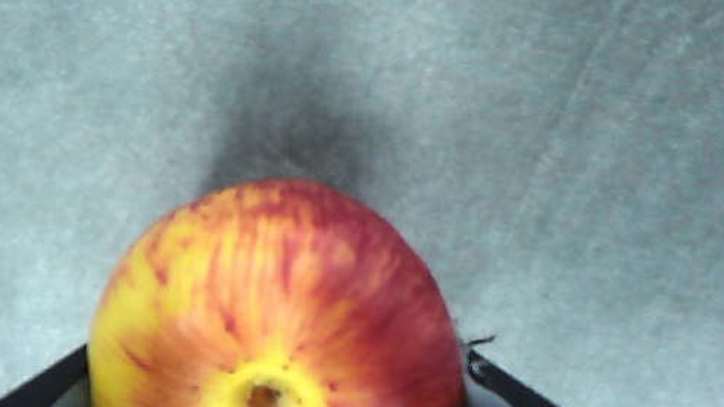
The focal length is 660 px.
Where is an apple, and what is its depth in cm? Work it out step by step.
Location: (275, 362)
Edges: (92, 387), (458, 355)
Size in the image = √((458 - 92)² + (387 - 355)²) = 367 px
Actual size ≈ 6.6 cm
Depth = focal length × actual size / size in the image = 660 × 6.6 / 367 = 11.9 cm
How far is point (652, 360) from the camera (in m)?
0.166
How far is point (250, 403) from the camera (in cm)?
11.4
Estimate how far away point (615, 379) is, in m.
0.167
